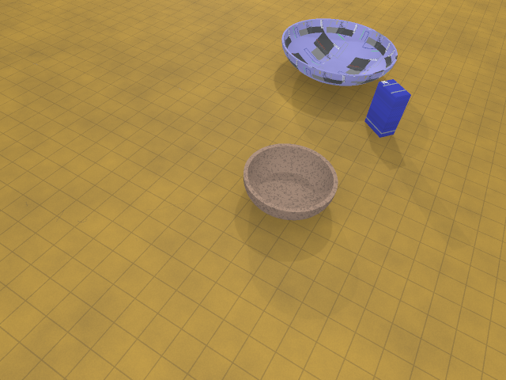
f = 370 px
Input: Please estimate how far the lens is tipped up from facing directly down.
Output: Around 42°
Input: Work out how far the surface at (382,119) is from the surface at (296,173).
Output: Around 0.117 m
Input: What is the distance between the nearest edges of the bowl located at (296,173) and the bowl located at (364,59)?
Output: Around 0.117 m
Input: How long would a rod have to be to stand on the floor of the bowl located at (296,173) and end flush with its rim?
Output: Around 0.023 m
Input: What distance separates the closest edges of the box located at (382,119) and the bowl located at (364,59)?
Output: Around 0.031 m
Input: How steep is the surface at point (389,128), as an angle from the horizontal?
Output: Around 90°
